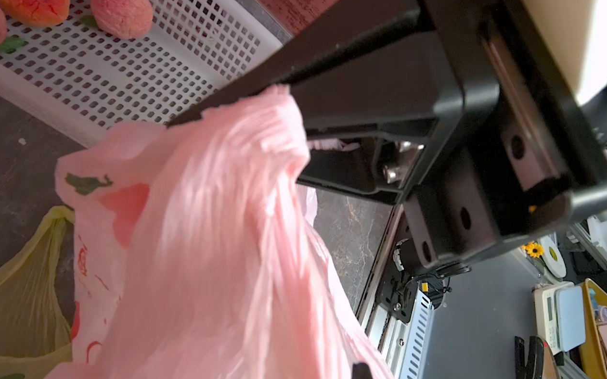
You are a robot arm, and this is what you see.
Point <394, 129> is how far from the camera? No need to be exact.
~8 cm
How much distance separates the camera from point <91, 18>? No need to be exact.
~46 cm
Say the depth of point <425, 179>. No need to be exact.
~11 cm
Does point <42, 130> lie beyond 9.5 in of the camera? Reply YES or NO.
YES
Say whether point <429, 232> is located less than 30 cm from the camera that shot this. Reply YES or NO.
YES
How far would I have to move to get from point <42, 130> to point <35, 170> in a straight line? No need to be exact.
~4 cm
